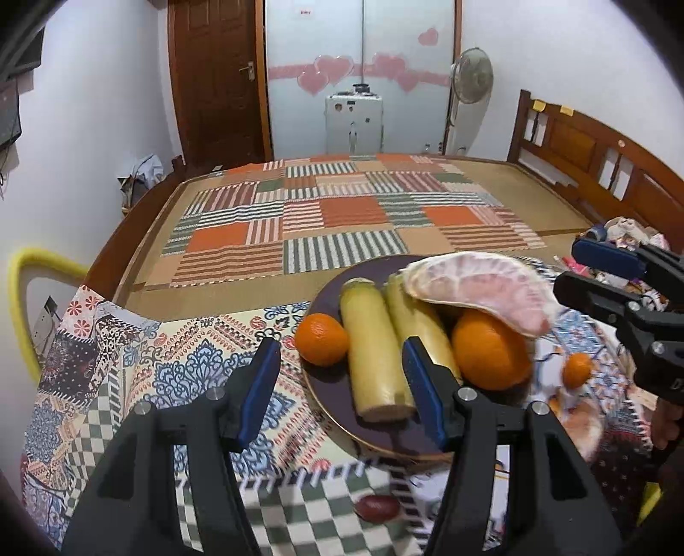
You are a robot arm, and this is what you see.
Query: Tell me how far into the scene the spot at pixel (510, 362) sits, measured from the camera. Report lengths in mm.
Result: Maybe 130 mm.
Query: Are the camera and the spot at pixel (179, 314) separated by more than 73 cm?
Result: No
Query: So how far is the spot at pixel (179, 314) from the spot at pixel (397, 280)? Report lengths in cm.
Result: Close to 46.0 cm.
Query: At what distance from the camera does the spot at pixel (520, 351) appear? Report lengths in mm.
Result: Roughly 129 mm from the viewpoint.
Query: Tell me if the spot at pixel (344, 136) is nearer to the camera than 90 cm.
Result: No
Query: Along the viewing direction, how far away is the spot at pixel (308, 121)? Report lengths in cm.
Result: About 168.9 cm.
